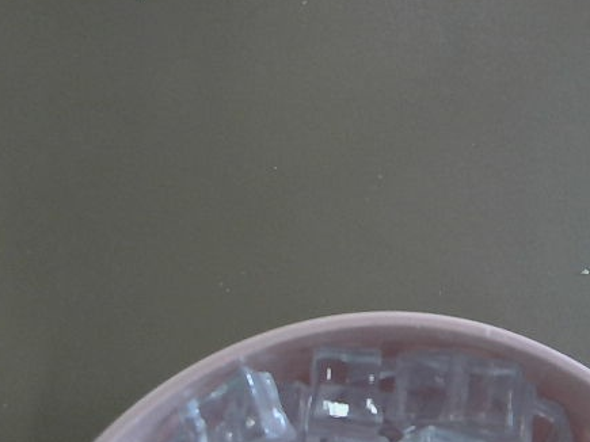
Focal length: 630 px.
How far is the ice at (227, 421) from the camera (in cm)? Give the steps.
Actual span ≈ 2.9 cm
Edges: (190, 437), (279, 400)
Apparent span = √((279 − 190)² + (437 − 400)²) = 96 px
Distance from the camera = focal length × actual span / apparent span = 630 × 2.9 / 96 = 19.0 cm
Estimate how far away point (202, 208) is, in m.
0.266
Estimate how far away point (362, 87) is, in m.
0.278
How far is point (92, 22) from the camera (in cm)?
27.6
